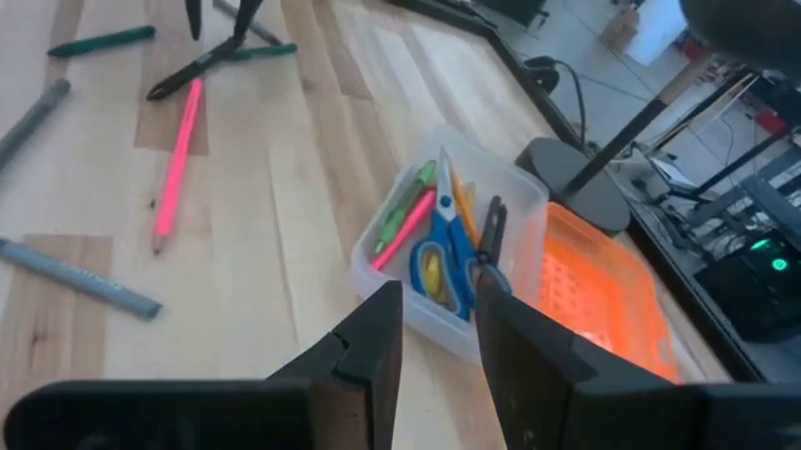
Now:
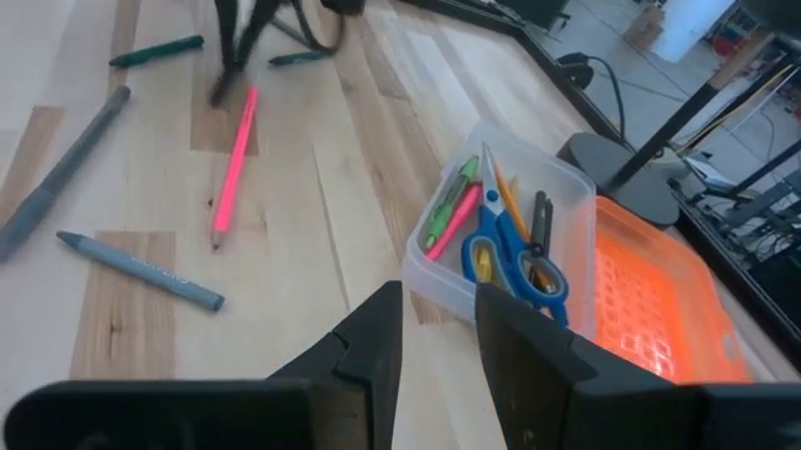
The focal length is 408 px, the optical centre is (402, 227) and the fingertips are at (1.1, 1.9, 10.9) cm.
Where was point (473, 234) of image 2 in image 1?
[423, 240]
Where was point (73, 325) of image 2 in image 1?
out of view
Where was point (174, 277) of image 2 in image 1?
[108, 283]
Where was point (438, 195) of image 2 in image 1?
[390, 199]
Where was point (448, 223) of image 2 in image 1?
[400, 228]
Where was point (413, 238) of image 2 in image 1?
[360, 244]
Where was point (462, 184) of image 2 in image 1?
[417, 188]
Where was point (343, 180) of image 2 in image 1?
[296, 182]
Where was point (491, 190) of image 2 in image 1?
[445, 195]
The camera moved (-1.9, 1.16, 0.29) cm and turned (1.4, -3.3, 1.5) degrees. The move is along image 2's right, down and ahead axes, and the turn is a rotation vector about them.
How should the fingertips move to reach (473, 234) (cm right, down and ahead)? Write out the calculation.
Match in image 1: (423, 240)
Lens distortion: small
Corrected for the turn = (423, 240) rotated by (-1.4, 3.3, -1.5) degrees = (447, 249)
Shift in x = 447 - 473 = -26 px
Pixels from centre = 447 - 402 = 45 px
Depth = (focal length * move right - pixels from centre * move ahead) / shift = (408 * (-1.9) - 45 * 0.29) / (-26) = (-775.2 - 13.05) / (-26) = -788.25 / (-26) = 30.3 cm
Right of the camera = (x - centre x) * depth / focal length = (473 - 402) * 30.3 / 408 = 5.3 cm
Down from the camera = (y - centre y) * depth / focal length = (234 - 227) * 30.3 / 408 = 0.5 cm
From the fingertips = (right, down, depth) - fingertips = (5.3, 0.5, 30.3) - (1.1, 1.9, 10.9) = (4.2, -1.4, 19.4) cm
Between the fingers? no
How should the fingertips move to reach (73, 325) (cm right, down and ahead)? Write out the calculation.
Match in image 1: out of view, so can't triangulate
Estimated depth ≈ 18.5 cm
Right of the camera ≈ -15.1 cm
Down from the camera ≈ 4.5 cm
From the fingertips = (right, down, depth) - fingertips = (-15.1, 4.5, 18.5) - (1.1, 1.9, 10.9) = (-16.2, 2.6, 7.6) cm
Between the fingers? no
